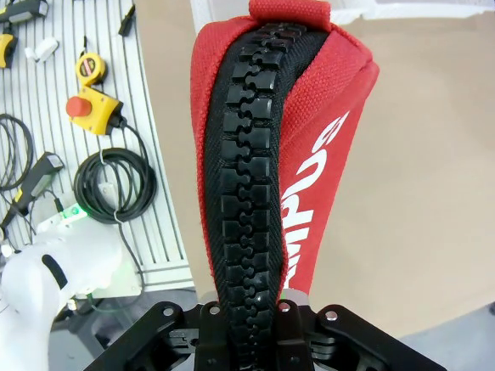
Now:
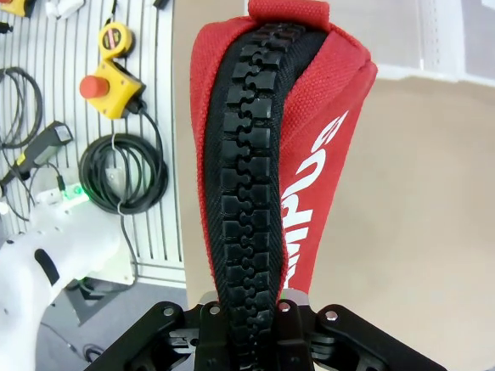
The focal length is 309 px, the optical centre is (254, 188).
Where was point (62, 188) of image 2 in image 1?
[60, 210]
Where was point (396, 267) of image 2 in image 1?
[378, 197]
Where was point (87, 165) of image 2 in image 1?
[81, 184]
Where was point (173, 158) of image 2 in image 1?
[158, 162]
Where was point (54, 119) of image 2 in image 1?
[45, 150]
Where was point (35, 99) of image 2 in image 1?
[25, 139]
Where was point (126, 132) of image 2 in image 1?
[111, 146]
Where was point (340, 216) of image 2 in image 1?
hidden
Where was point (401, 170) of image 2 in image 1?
hidden
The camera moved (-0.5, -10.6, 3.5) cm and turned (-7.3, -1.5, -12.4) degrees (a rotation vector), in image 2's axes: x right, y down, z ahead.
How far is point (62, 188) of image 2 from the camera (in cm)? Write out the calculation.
In image 1: (60, 210)
Lens distortion: too large to triangulate
Depth ≈ 49.7 cm
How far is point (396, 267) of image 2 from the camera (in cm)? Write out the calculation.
In image 1: (378, 197)
Lens distortion: too large to triangulate
Depth ≈ 37.6 cm
